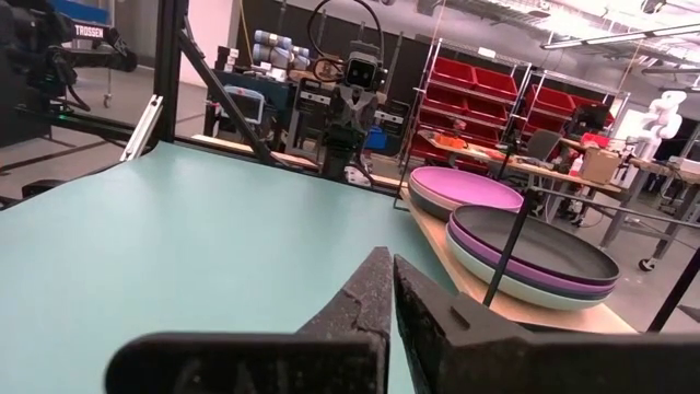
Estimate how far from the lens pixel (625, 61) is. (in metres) 4.25 metres
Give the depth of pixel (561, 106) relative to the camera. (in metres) 4.08 metres
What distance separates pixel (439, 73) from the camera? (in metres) 3.90 metres
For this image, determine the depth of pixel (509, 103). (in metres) 3.95 metres
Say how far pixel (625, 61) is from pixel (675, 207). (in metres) 1.85 metres
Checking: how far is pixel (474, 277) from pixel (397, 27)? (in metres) 4.29 metres
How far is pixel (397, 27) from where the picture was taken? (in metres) 4.13 metres
